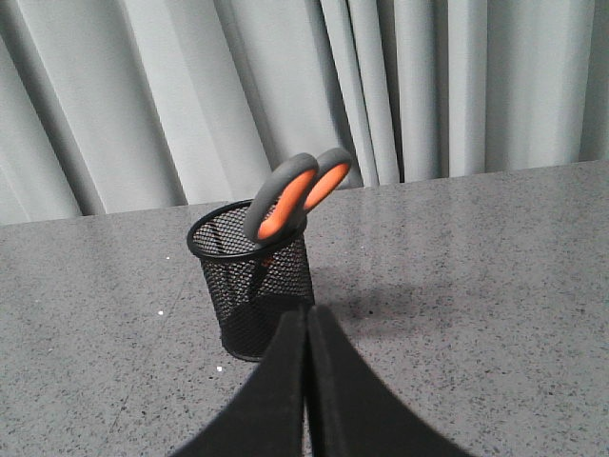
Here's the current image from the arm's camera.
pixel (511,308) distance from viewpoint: 0.360 m
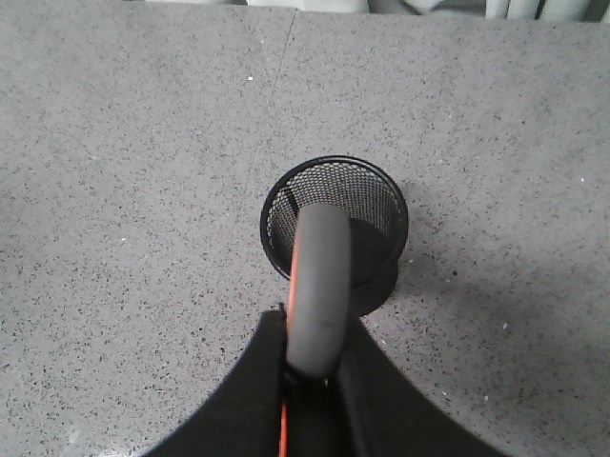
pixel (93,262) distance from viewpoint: 0.400 m
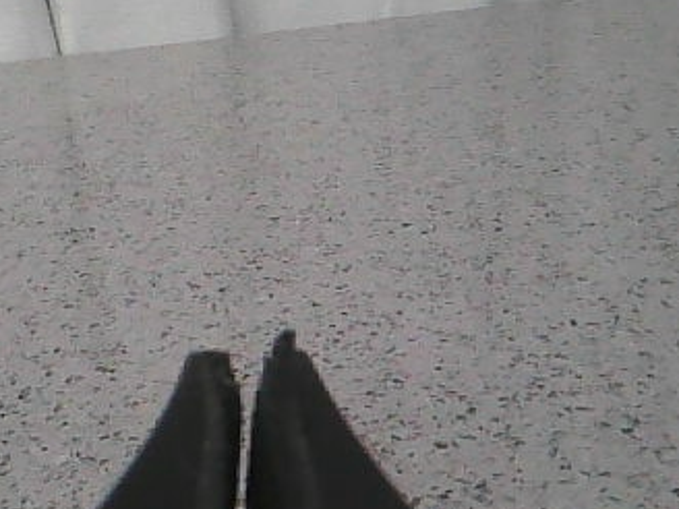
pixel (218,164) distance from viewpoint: 0.430 m
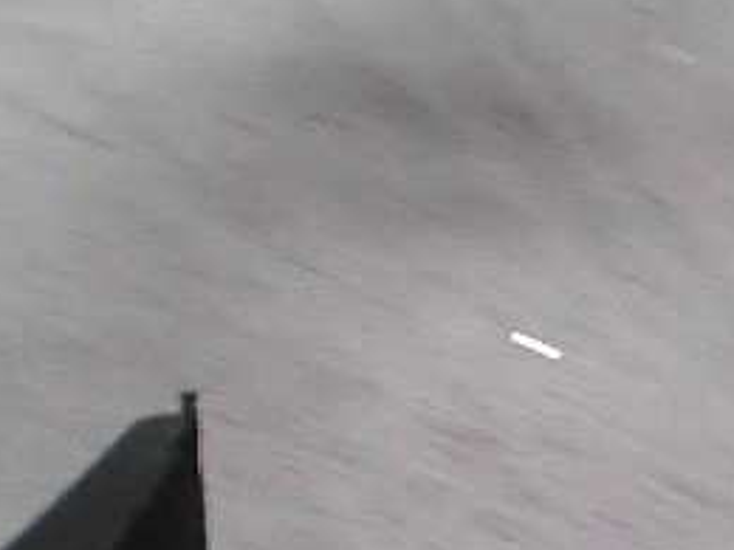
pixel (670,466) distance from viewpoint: 0.325 m
